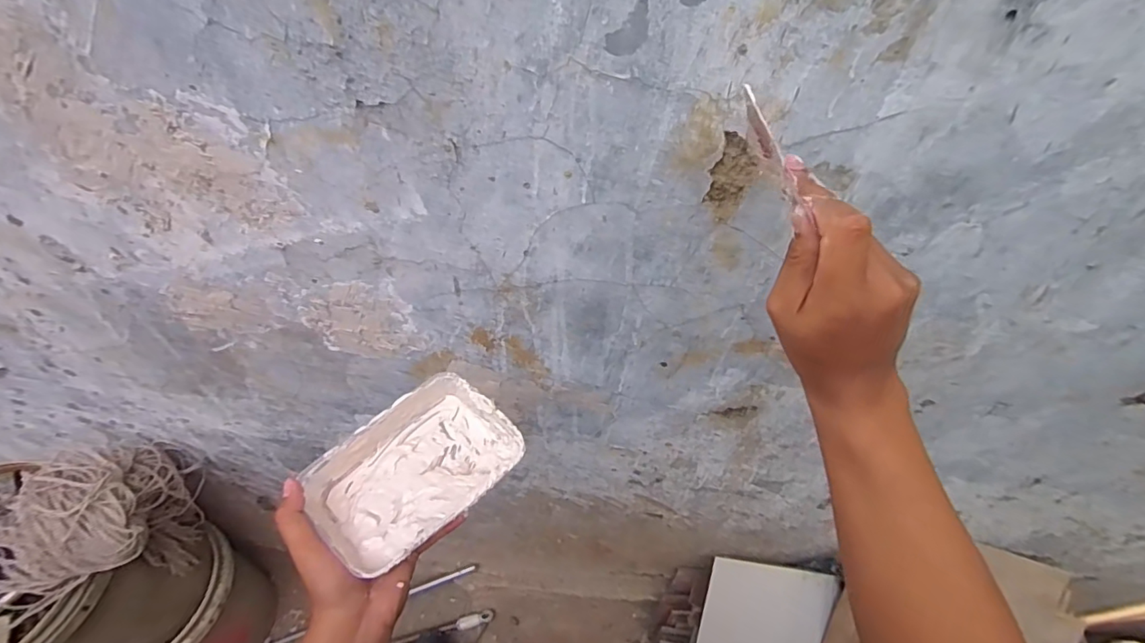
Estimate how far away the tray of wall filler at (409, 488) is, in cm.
46.5
